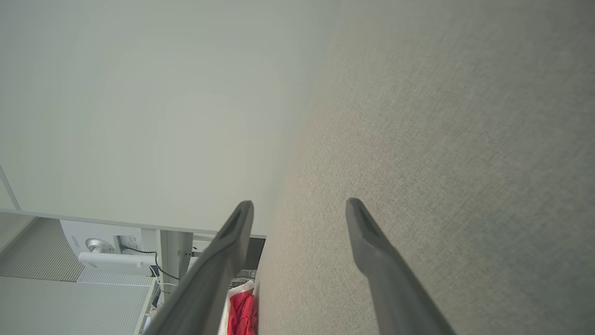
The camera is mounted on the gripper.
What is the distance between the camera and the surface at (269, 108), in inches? 30 in.
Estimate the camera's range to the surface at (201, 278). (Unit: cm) 7 cm.
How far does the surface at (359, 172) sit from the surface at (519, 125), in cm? 12 cm.
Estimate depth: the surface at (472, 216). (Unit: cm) 12 cm.
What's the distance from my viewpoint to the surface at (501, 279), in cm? 11 cm.
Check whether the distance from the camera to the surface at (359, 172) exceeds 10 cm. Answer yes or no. Yes.
